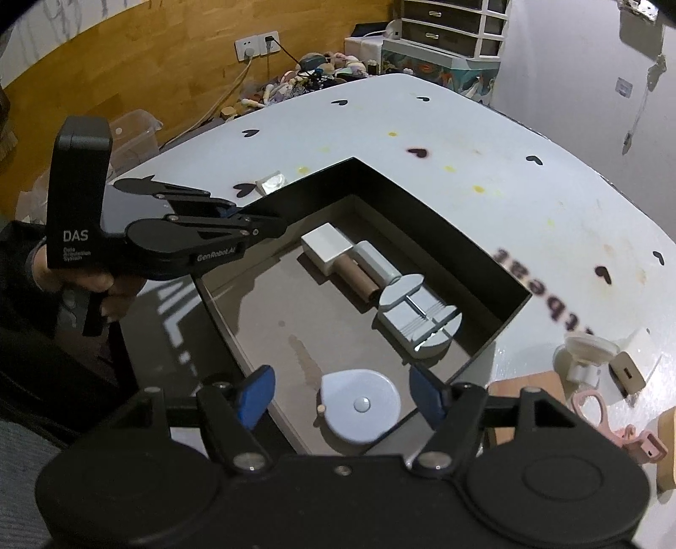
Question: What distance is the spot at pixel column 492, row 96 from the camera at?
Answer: 37.9 inches

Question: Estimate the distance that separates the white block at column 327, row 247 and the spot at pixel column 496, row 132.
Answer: 15.9 inches

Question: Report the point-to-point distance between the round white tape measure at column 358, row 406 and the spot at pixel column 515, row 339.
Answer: 5.8 inches

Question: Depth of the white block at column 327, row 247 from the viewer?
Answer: 10.7 inches

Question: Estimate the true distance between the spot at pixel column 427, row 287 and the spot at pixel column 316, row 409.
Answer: 5.1 inches

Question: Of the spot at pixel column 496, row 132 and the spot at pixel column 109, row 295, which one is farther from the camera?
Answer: The spot at pixel column 496, row 132

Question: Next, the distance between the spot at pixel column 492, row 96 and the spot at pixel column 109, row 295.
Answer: 52.4 inches

